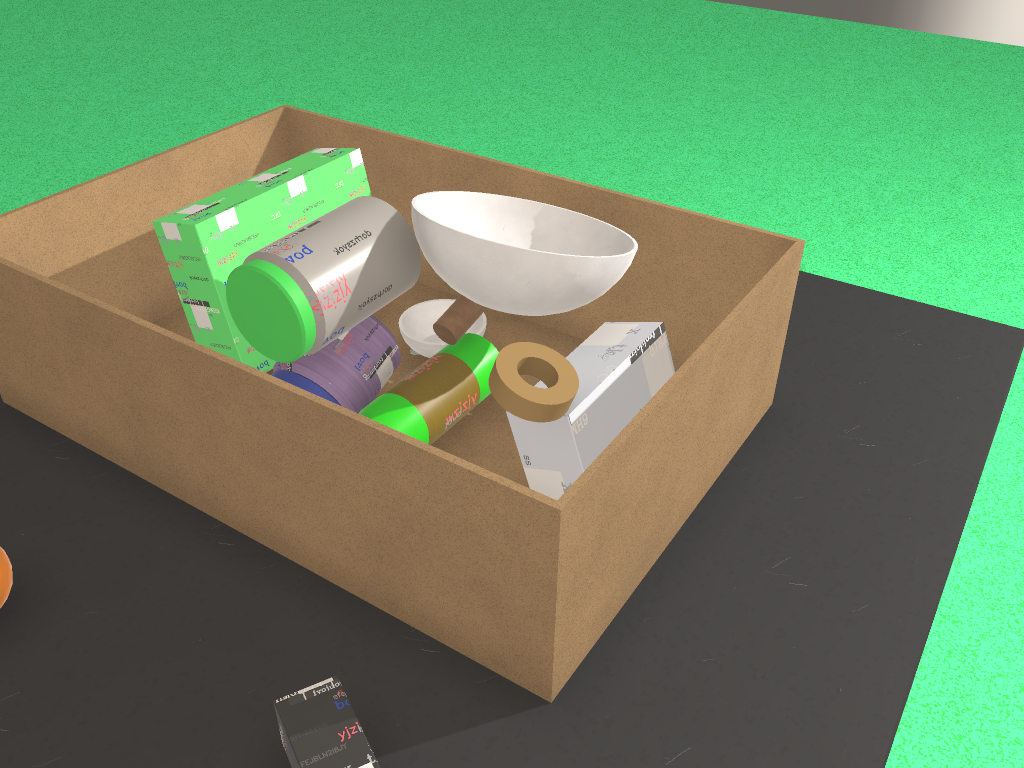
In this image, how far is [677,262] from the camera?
2.881 ft

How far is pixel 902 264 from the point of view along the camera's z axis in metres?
2.587

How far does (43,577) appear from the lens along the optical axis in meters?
0.715

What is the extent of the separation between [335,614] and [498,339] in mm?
382

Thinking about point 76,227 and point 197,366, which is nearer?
point 197,366

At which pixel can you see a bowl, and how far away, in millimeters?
(515, 267), 724 millimeters

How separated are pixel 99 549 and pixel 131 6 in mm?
4767

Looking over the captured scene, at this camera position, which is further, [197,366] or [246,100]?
[246,100]

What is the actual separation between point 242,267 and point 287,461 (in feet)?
0.510

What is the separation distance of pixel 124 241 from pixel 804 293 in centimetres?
72.3

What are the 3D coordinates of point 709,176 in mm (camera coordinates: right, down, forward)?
(633, -665, 3070)

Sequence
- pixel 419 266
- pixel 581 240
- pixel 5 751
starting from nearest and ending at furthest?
pixel 5 751
pixel 419 266
pixel 581 240

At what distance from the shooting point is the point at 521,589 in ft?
1.921

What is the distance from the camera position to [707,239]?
2.786ft

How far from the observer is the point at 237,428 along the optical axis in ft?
2.235

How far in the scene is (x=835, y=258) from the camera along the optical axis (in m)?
2.613

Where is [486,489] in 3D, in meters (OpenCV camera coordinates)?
(-0.015, 0.061, 0.557)

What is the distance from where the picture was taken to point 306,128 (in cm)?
106.3
